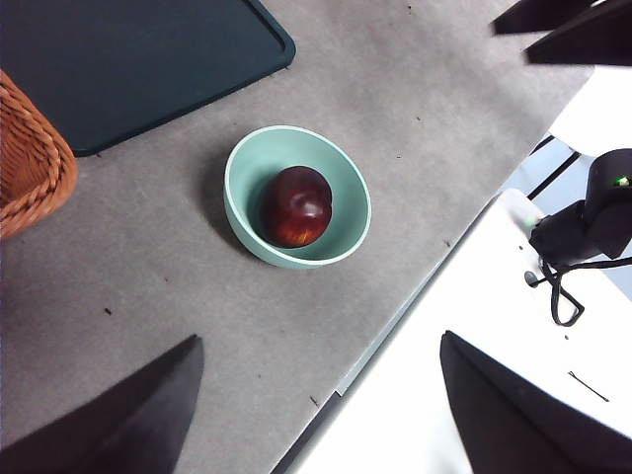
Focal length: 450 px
### What is the camera-frame offset (left/right, up/down, forward/back) of the bowl at (x=244, y=163) relative to the plum at (x=295, y=206)? [cm] A rough figure will do. Positive means right and down and forward.
(-4, -4, +2)

### Does the plum at (x=295, y=206) come in wider than 6.5 centimeters?
no

